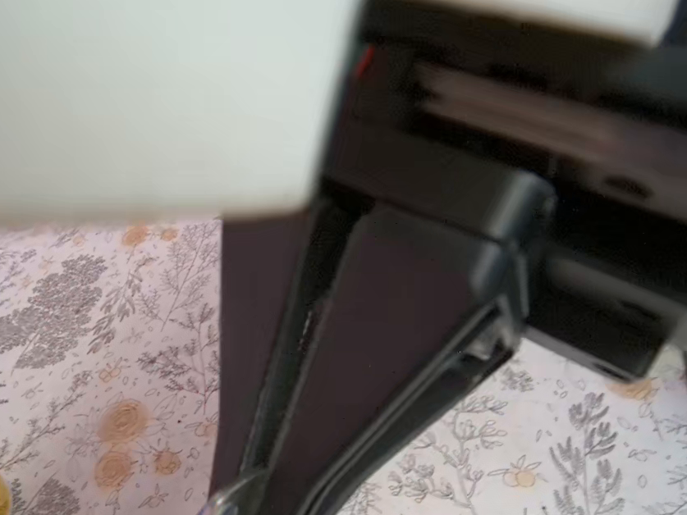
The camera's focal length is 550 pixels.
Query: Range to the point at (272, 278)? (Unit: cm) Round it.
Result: 9 centimeters.
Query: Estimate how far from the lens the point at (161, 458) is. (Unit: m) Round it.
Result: 0.35 meters.
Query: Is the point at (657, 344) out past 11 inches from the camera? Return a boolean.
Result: False
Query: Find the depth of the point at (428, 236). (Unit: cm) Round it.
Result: 8 centimeters.
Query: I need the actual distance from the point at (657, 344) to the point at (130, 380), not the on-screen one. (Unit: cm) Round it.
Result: 38 centimeters.
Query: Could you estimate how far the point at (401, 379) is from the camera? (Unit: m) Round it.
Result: 0.08 meters.
